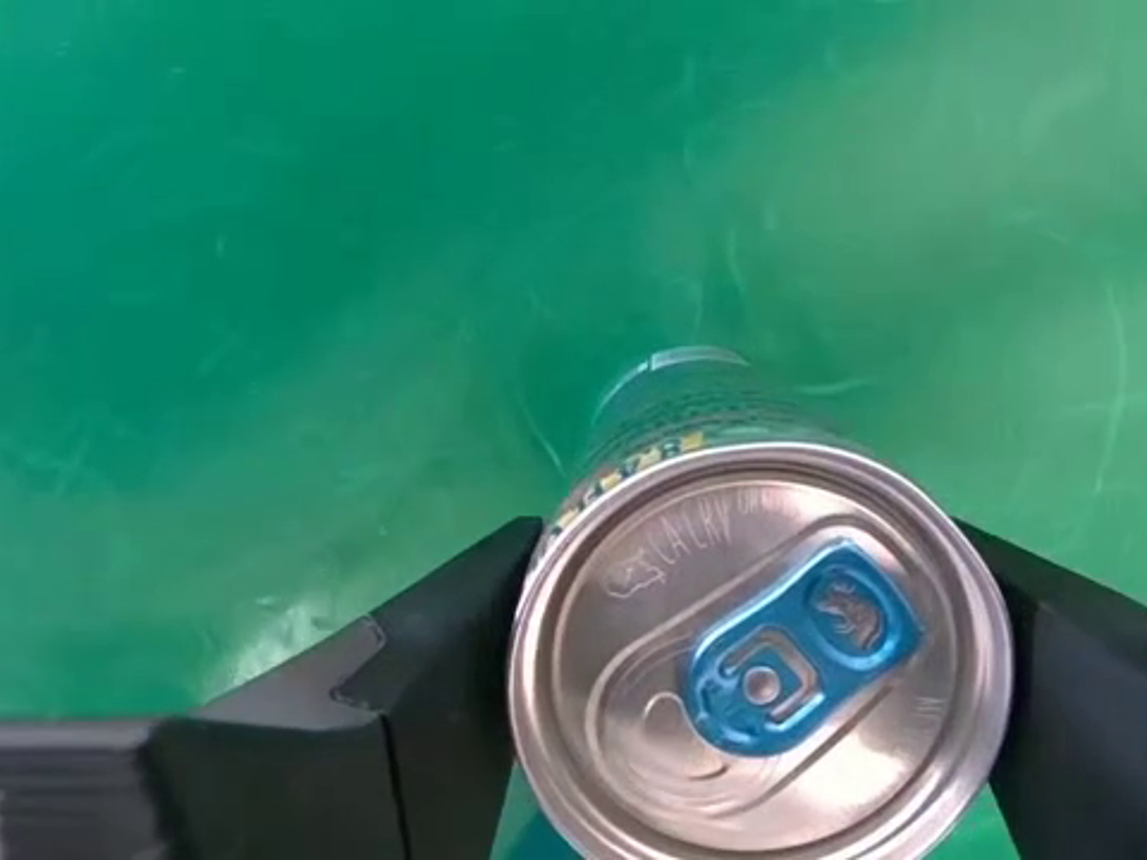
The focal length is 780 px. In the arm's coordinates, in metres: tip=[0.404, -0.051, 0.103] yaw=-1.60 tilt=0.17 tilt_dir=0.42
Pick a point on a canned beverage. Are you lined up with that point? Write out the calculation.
Canned beverage: at (761, 665)
Where the gripper would land: (756, 562)
Error right in the image: about 0.000 m
Error up in the image: about 0.000 m
Image right, in the arm's axes = (cos(yaw), sin(yaw)) = (cos(-1.60), sin(-1.60)) = (-0.029, -1.000)
Image up, in the arm's axes = (-sin(yaw), cos(yaw)) = (1.000, -0.029)
Move = error right * image right + error up * image up = 0.000 * (-0.029, -1.000) + 0.000 * (1.000, -0.029) = (0.000, 0.000) m
Goal = tip + move = (0.404, -0.051) + (0.000, 0.000) = (0.404, -0.051) m
Distance to move = sqrt(0.000^2 + 0.000^2) = 0.000 m
Lined up (within 0.02 m)? 0.000 < 0.02, so yes
